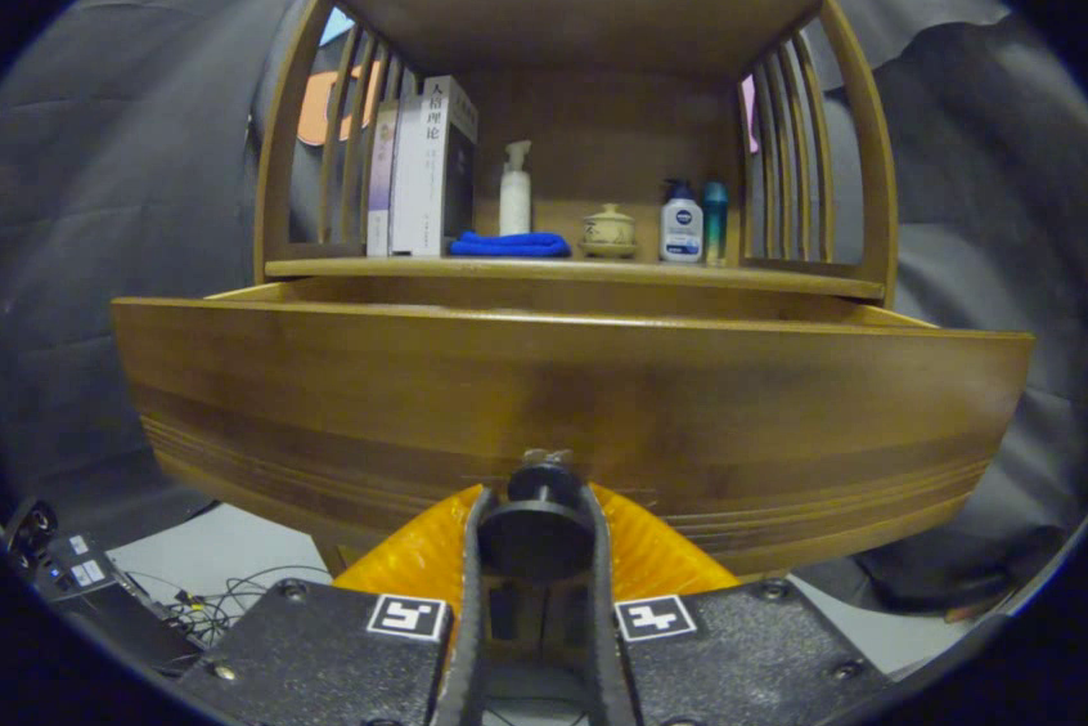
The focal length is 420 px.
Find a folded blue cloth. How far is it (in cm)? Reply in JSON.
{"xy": [509, 243], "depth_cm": 48.4}
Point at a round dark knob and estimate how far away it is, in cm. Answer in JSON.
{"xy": [539, 525], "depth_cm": 10.5}
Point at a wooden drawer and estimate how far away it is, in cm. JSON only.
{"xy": [571, 397], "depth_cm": 13.8}
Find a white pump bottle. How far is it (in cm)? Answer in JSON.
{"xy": [515, 189], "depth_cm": 56.5}
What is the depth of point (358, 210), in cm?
48.2
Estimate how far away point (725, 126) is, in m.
0.552
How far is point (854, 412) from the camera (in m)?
0.130
